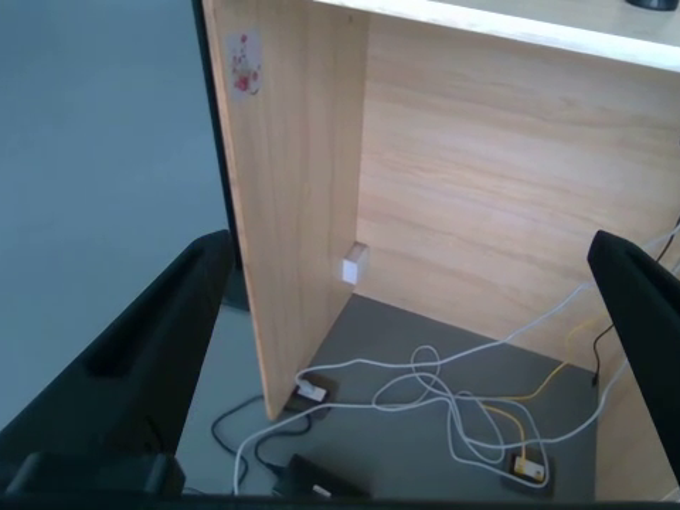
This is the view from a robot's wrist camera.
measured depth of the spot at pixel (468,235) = 1.18 meters
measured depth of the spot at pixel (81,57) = 2.75 meters
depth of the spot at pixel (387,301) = 1.45 meters
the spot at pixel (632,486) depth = 0.89 meters
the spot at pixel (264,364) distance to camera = 1.02 meters
